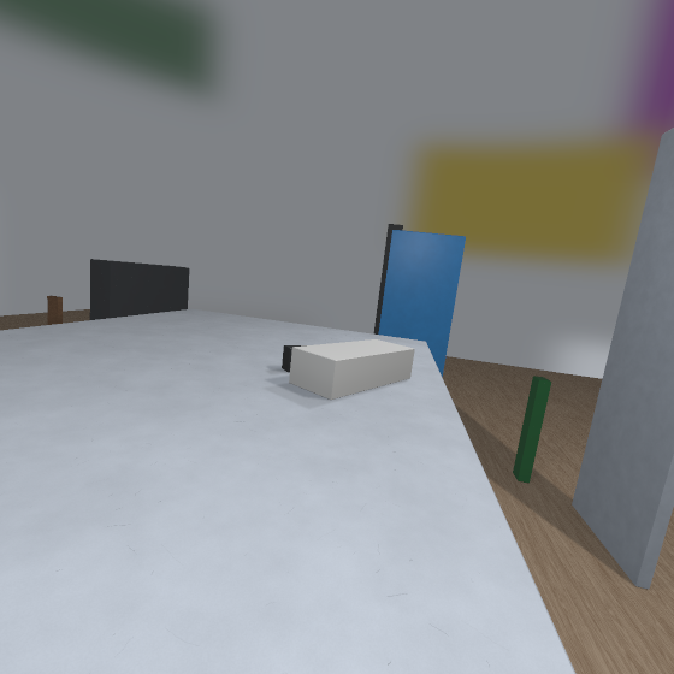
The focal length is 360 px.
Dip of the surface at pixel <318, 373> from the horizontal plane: 90°
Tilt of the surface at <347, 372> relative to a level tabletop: 90°
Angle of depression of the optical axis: 9°
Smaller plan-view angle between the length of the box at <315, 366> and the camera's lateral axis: 49°
